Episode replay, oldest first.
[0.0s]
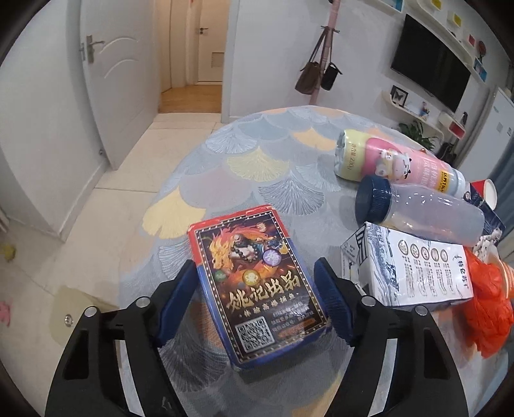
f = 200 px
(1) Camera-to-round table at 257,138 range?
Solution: 8.9 inches
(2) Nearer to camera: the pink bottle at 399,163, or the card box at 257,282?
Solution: the card box
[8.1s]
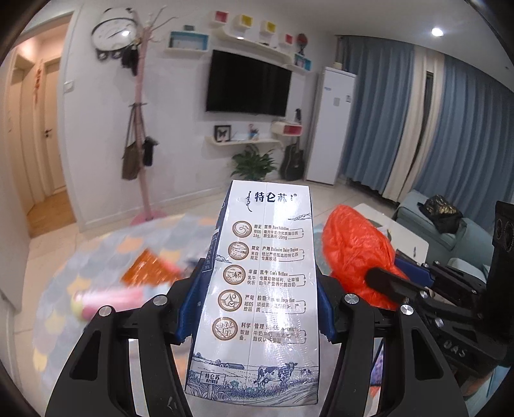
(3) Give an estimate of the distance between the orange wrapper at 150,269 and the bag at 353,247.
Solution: 11.2 inches
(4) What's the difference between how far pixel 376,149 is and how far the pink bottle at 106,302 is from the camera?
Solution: 85.4 inches
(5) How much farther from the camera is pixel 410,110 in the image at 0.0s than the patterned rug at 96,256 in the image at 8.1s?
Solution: 40.5 inches
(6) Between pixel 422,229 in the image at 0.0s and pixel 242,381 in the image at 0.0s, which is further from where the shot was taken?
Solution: pixel 422,229 in the image at 0.0s
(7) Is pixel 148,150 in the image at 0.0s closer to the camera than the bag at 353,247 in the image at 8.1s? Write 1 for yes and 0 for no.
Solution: 0
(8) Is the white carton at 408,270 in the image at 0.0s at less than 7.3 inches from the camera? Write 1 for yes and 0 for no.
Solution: 1
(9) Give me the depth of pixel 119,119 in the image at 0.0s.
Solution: 44.6 inches
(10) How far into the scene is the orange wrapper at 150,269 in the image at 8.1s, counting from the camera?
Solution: 10.6 inches
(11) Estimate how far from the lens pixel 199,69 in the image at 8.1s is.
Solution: 54.5 inches
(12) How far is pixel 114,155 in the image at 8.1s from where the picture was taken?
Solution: 50.2 inches
